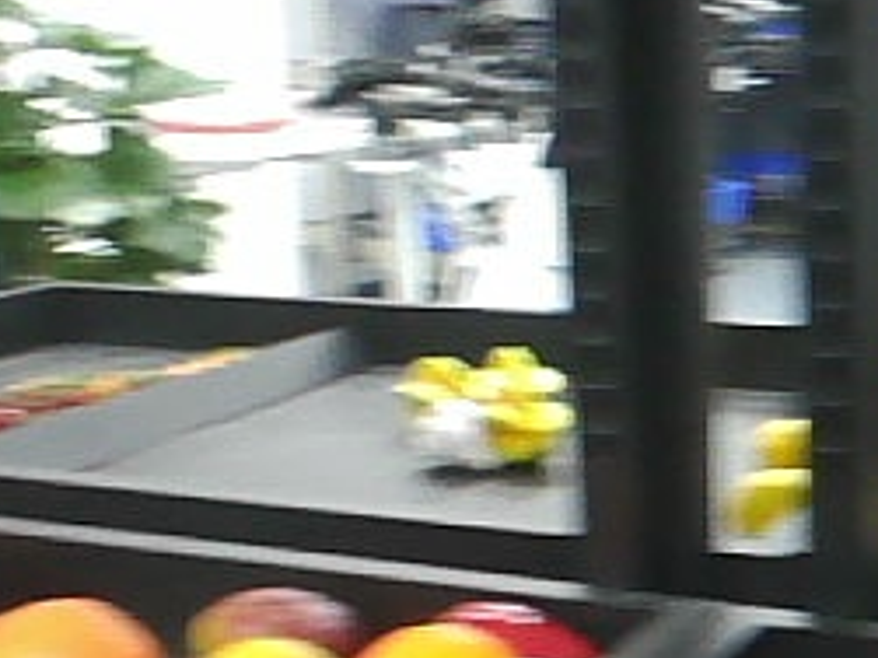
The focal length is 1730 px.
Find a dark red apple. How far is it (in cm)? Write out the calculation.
Location: (274, 610)
Edge pixels: (190, 620), (362, 624)
Size in pixels = sqrt((362 - 190)^2 + (624 - 620)^2) = 172 px
Physical size: about 9.1 cm
Distance from the camera = focal length * physical size / size in pixels = 1730 * 9.1 / 172 = 91.5 cm
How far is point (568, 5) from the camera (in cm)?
88.4
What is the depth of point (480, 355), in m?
1.872
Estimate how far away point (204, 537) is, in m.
1.161
